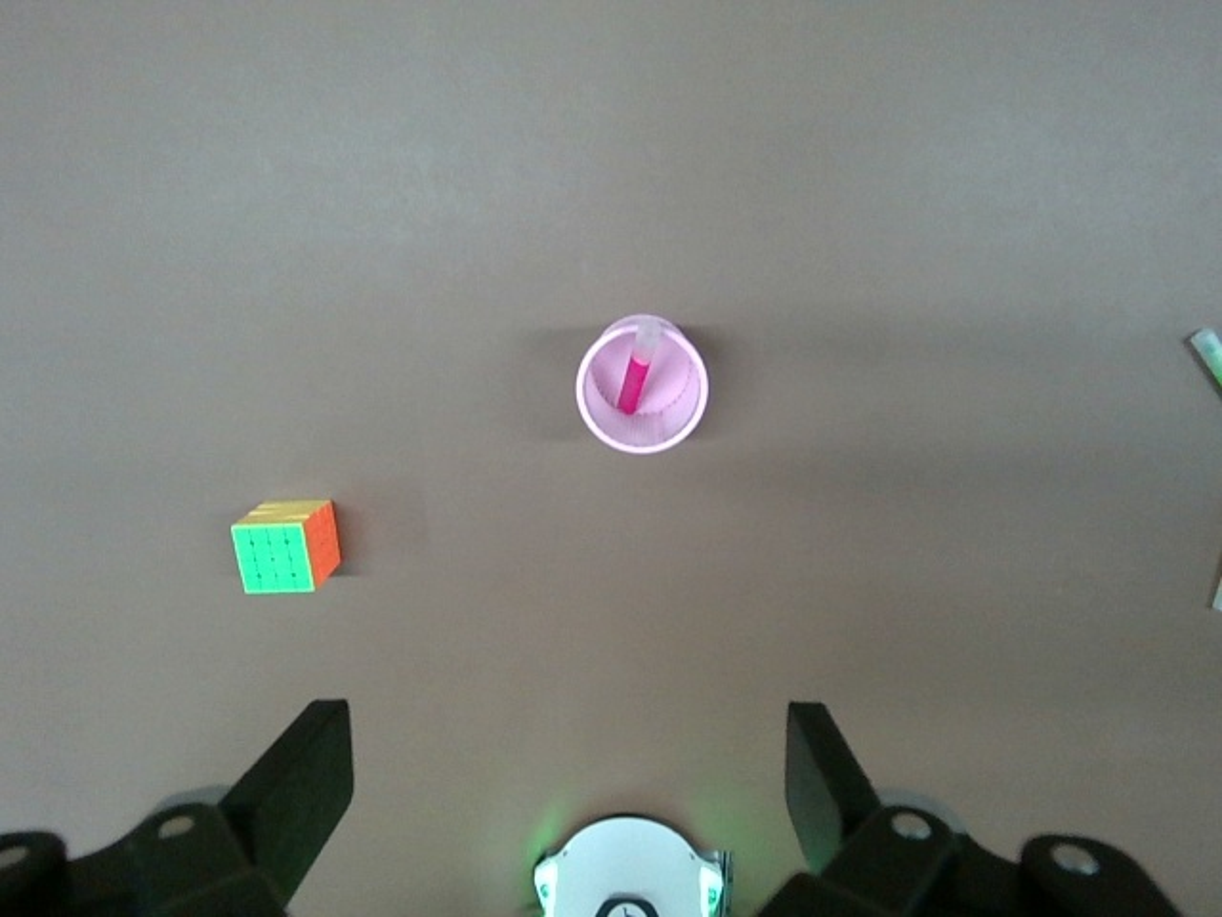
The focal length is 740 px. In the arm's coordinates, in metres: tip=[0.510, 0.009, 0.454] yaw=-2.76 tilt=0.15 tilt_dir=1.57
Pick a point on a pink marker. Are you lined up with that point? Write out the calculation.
Pink marker: at (652, 329)
Going straight down, the gripper lands at: (631, 432)
Gap right in the image ≈ 0.016 m
Gap up in the image ≈ 0.077 m
Image right, in the arm's axes = (cos(yaw), sin(yaw)) = (cos(-2.76), sin(-2.76)) = (-0.928, -0.372)
Image up, in the arm's axes = (-sin(yaw), cos(yaw)) = (0.372, -0.928)
Move = gap right * image right + gap up * image up = 0.016 * (-0.928, -0.372) + 0.077 * (0.372, -0.928) = (0.014, -0.077) m
New position = tip + move = (0.510, 0.009) + (0.014, -0.077) = (0.524, -0.068) m
Length of the move = sqrt(0.014^2 + (-0.077)^2) = 0.078 m
Lined up (within 0.02 m)? 0.078 >= 0.02, so no
